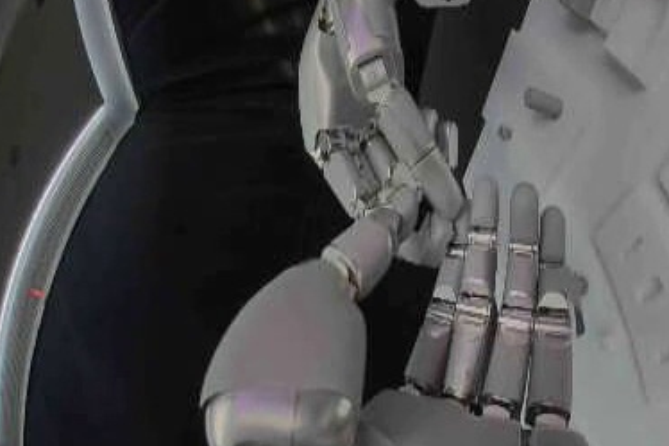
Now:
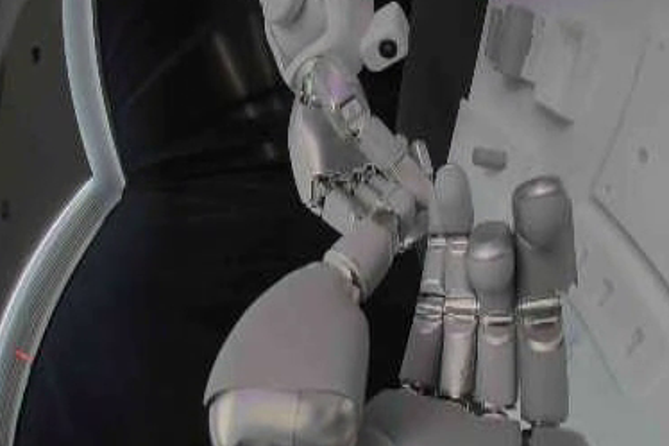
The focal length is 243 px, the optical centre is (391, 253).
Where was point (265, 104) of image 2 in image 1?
[284, 20]
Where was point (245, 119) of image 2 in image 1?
[264, 35]
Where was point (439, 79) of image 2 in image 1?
[483, 5]
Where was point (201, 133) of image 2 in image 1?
[217, 51]
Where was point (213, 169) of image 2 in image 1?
[230, 87]
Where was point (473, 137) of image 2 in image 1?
[523, 74]
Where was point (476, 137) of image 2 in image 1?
[528, 74]
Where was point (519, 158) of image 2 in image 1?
[577, 111]
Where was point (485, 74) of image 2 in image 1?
[545, 4]
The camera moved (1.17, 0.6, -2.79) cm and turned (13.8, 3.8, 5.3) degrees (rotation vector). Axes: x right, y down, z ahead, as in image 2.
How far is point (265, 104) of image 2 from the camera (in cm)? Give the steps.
Same point in image 1: (284, 20)
Lens distortion: too large to triangulate
Depth ~ 100.5 cm
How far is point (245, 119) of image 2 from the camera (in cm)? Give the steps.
Same point in image 1: (264, 35)
Lens distortion: too large to triangulate
Depth ~ 102.1 cm
